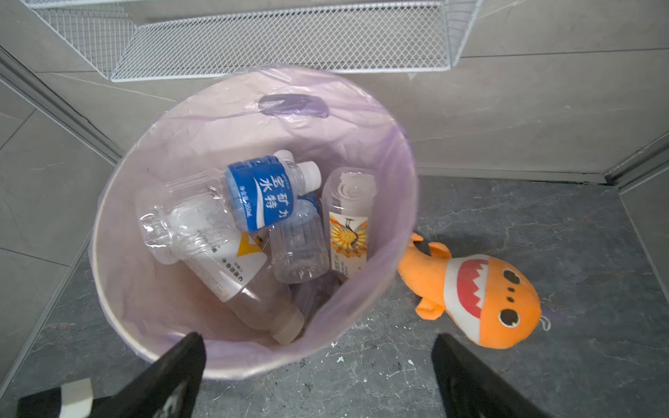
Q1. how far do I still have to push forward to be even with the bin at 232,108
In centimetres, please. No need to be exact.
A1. 23 centimetres more.

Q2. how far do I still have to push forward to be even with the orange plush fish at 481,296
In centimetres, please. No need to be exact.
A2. 17 centimetres more.

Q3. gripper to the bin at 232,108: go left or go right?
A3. Easy: left.

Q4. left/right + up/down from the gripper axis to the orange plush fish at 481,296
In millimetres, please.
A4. The alignment correction needed for the orange plush fish at 481,296 in the end effector's frame is 222 millimetres to the right and 153 millimetres down.

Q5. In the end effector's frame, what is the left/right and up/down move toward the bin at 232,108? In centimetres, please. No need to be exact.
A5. To line the gripper up with the bin at 232,108 in its own frame, it should move 10 centimetres to the left and 6 centimetres up.

